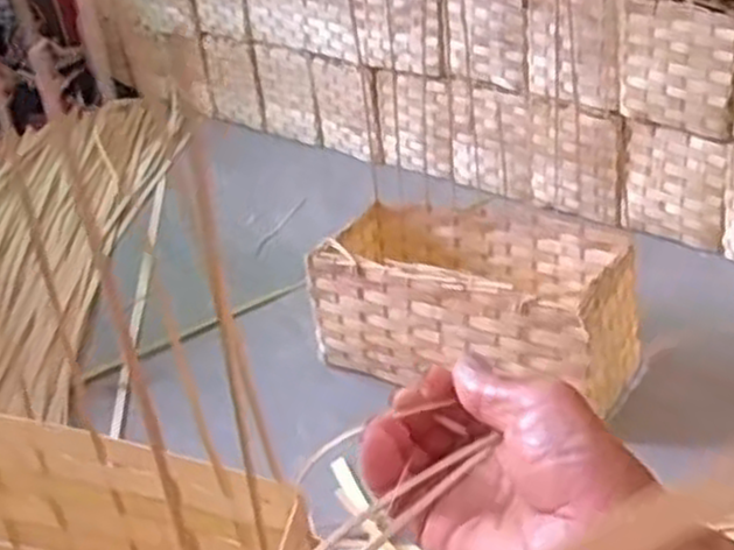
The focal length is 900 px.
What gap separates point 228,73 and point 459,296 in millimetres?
1201

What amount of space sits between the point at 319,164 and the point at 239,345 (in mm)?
741

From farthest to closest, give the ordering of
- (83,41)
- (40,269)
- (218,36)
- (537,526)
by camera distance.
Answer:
(83,41), (218,36), (40,269), (537,526)

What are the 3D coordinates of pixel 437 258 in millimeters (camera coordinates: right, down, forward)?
(110, -27, 1403)

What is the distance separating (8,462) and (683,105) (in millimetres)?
1197

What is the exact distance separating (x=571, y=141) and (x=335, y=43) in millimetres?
576

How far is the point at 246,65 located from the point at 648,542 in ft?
6.345

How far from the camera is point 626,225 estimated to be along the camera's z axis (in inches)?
61.93

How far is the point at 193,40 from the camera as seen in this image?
2187 millimetres

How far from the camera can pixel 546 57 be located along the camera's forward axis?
154.5 centimetres

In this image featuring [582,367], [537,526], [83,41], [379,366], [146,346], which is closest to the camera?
[537,526]

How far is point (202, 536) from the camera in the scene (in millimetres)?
475

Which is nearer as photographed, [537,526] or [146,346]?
[537,526]

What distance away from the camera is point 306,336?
1436mm

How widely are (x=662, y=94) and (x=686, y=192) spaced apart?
171mm

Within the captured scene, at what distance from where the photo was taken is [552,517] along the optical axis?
315 mm

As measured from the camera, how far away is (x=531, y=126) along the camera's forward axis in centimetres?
163.2

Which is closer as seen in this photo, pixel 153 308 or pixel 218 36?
pixel 153 308

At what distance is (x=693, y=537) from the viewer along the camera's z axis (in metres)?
0.295

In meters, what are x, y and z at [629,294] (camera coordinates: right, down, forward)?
(0.349, 0.025, 1.191)

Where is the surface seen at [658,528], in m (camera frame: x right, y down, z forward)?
(0.094, 0.082, 0.291)

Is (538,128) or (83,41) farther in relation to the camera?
(83,41)

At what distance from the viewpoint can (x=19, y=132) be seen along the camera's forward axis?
2.420 m
